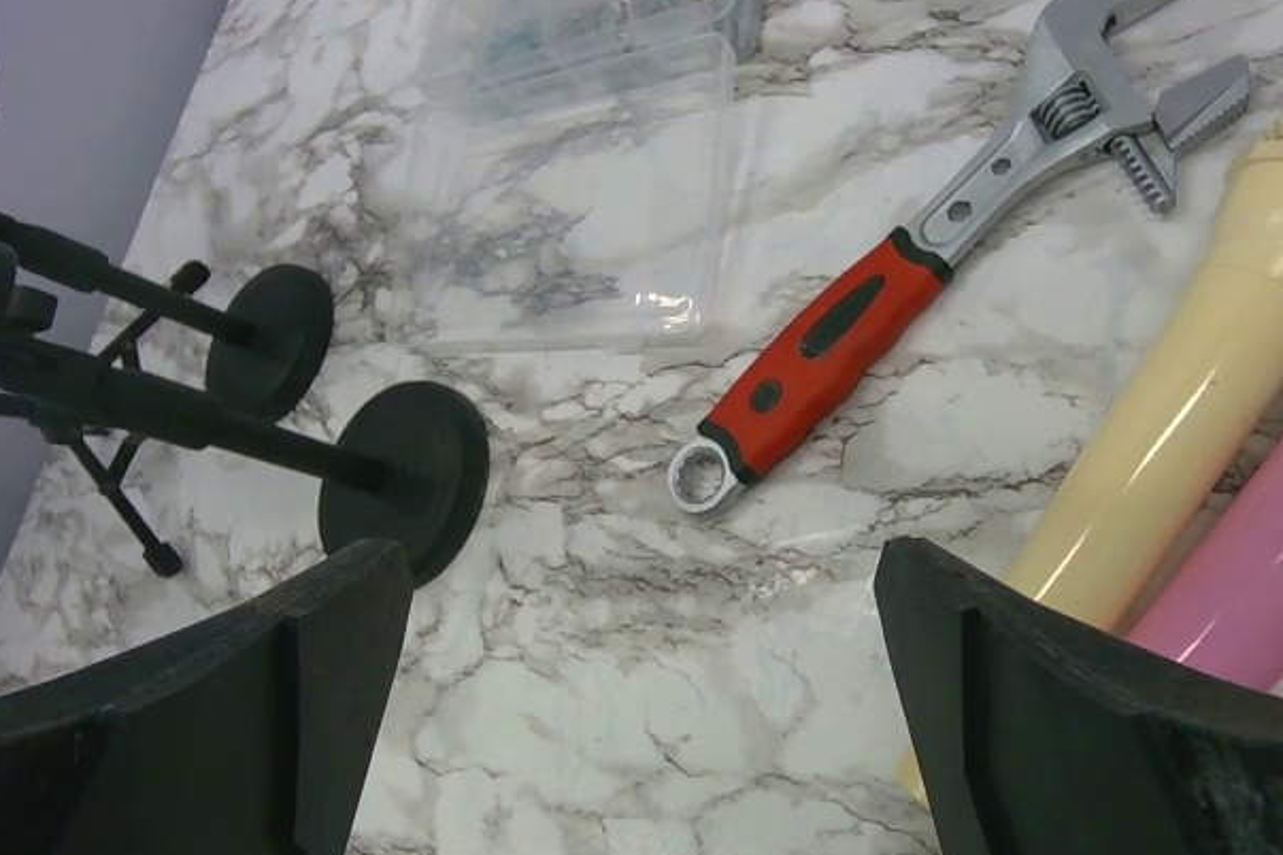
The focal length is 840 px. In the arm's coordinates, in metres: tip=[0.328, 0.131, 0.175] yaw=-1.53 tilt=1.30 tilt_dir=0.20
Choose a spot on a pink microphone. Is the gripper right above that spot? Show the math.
Pink microphone: at (1262, 583)
Going straight down, the gripper lands at: (907, 661)
Gap right in the image ≈ 0.100 m
Gap up in the image ≈ 0.007 m
Image right, in the arm's axes = (cos(yaw), sin(yaw)) = (cos(-1.53), sin(-1.53)) = (0.041, -0.999)
Image up, in the arm's axes = (-sin(yaw), cos(yaw)) = (0.999, 0.041)
Move = gap right × image right + gap up × image up = 0.100 × (0.041, -0.999) + 0.007 × (0.999, 0.041) = (0.011, -0.100) m
Goal = tip + move = (0.328, 0.131) + (0.011, -0.100) = (0.339, 0.031) m
Distance to move = √(0.011² + (-0.100)²) = 0.101 m
Lined up (within 0.02 m)? 0.101 ≥ 0.02, so no
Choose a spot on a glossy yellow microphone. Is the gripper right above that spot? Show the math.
Glossy yellow microphone: at (1273, 279)
Going straight down, the gripper lands at: (907, 661)
Gap right in the image ≈ 0.121 m
Gap up in the image ≈ 0.084 m
Image right, in the arm's axes = (cos(yaw), sin(yaw)) = (cos(-1.53), sin(-1.53)) = (0.041, -0.999)
Image up, in the arm's axes = (-sin(yaw), cos(yaw)) = (0.999, 0.041)
Move = gap right × image right + gap up × image up = 0.121 × (0.041, -0.999) + 0.084 × (0.999, 0.041) = (0.089, -0.117) m
Goal = tip + move = (0.328, 0.131) + (0.089, -0.117) = (0.417, 0.014) m
Distance to move = √(0.089² + (-0.117)²) = 0.147 m
Lined up (within 0.02 m)? 0.147 ≥ 0.02, so no
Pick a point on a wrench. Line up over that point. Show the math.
Wrench: at (1079, 113)
Going straight down, the gripper lands at: (907, 661)
Gap right in the image ≈ 0.087 m
Gap up in the image ≈ 0.175 m
Image right, in the arm's axes = (cos(yaw), sin(yaw)) = (cos(-1.53), sin(-1.53)) = (0.041, -0.999)
Image up, in the arm's axes = (-sin(yaw), cos(yaw)) = (0.999, 0.041)
Move = gap right × image right + gap up × image up = 0.087 × (0.041, -0.999) + 0.175 × (0.999, 0.041) = (0.178, -0.080) m
Goal = tip + move = (0.328, 0.131) + (0.178, -0.080) = (0.506, 0.051) m
Distance to move = √(0.178² + (-0.080)²) = 0.195 m
Lined up to begin with (within 0.02 m)? 0.195 ≥ 0.02, so no
